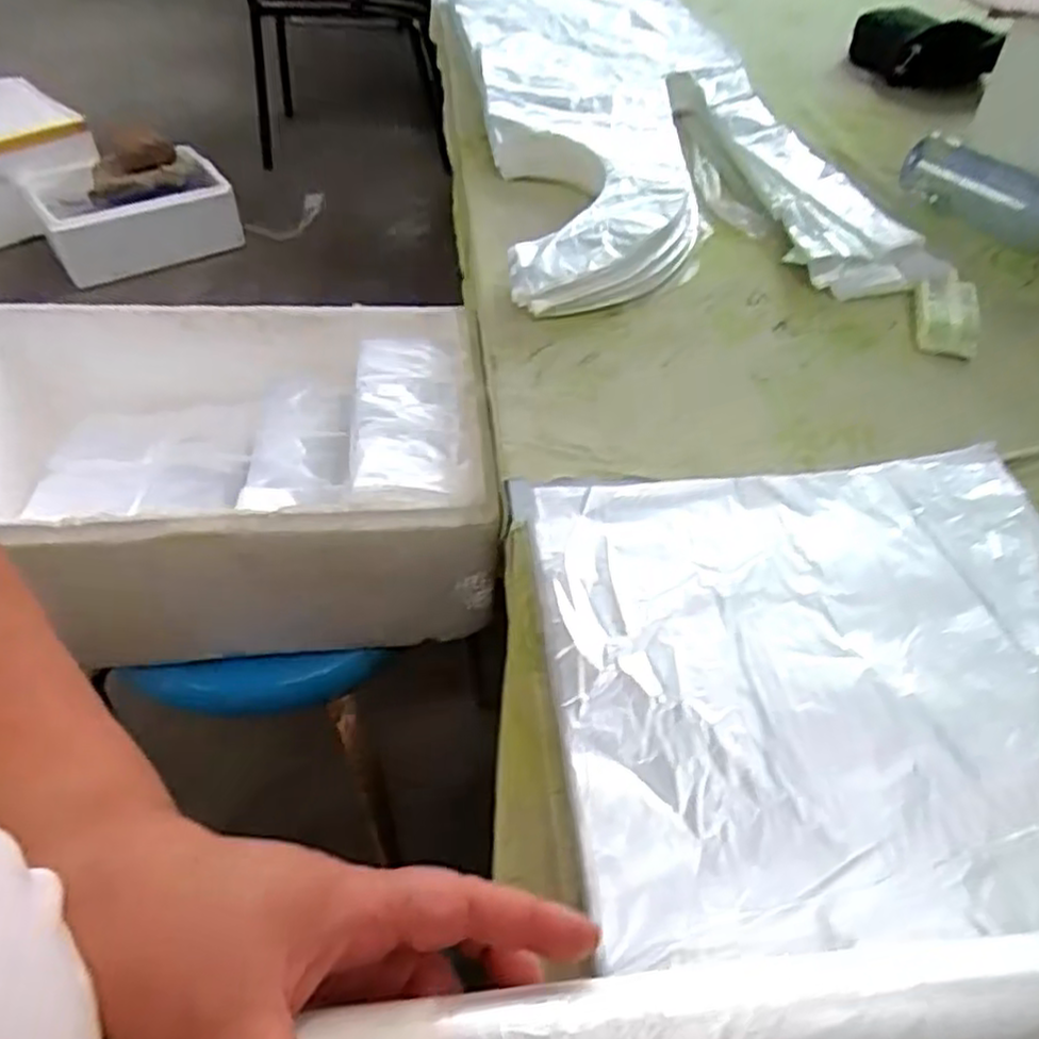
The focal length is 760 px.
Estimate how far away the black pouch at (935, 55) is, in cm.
100.6
